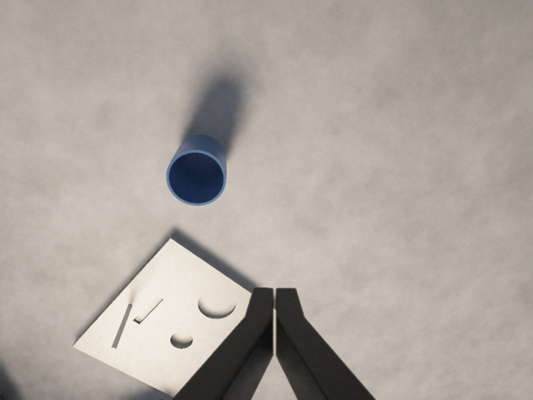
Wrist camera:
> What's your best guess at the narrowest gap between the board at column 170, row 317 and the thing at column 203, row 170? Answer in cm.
7
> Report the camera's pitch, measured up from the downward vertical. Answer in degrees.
24
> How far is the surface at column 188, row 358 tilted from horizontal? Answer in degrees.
0
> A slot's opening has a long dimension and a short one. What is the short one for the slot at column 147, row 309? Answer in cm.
1
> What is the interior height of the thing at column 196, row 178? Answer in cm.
6
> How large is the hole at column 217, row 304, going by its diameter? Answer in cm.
5
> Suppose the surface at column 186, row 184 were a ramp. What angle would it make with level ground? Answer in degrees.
89
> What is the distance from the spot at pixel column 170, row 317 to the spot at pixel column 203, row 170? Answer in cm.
19
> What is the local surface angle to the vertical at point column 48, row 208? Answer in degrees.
90
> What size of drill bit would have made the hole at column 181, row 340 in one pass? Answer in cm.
3
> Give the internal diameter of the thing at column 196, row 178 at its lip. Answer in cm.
5
